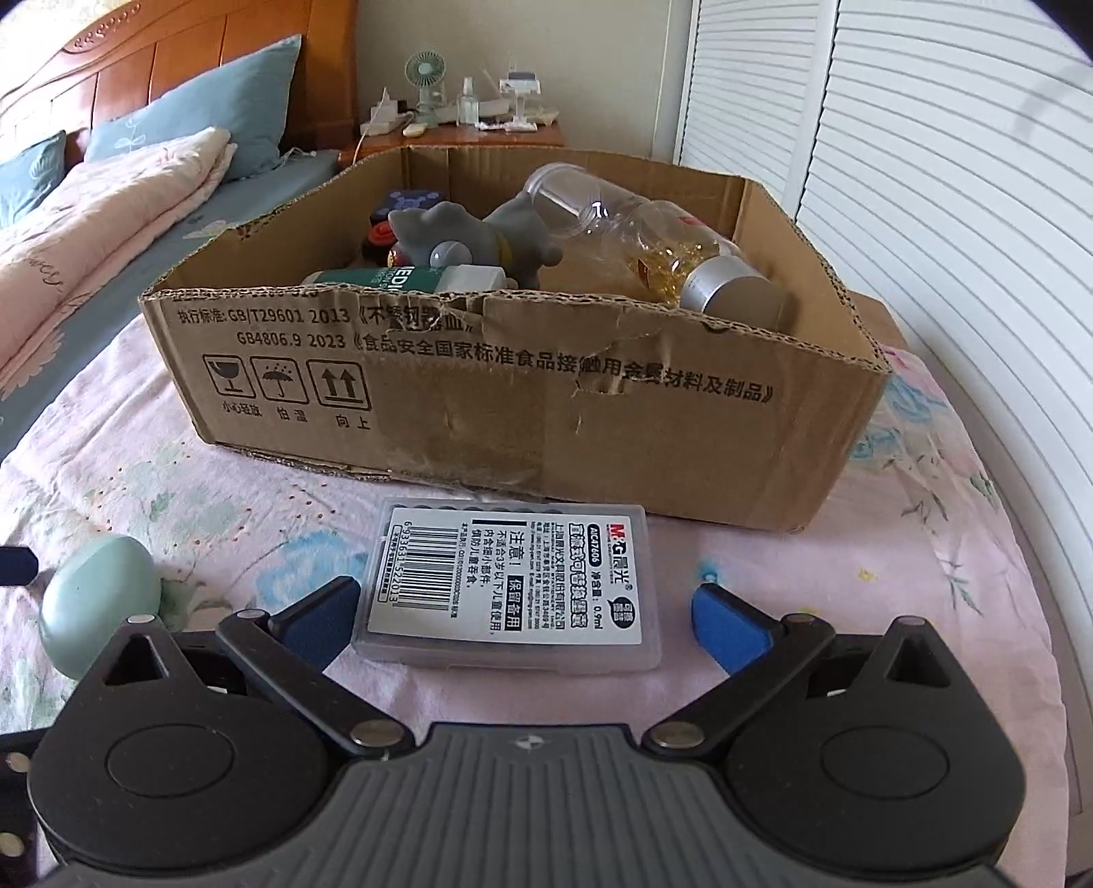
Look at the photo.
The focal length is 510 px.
<question>Which one is more distant from the lens: the grey toy or the cardboard box?</question>
<answer>the grey toy</answer>
<question>The barcode label at (427, 556) — how wide is it in reality? In meters, please.</question>
<answer>0.019 metres</answer>
<question>what depth is the barcode label at (427, 556) at
In meters, please.</question>
<answer>0.152 metres</answer>
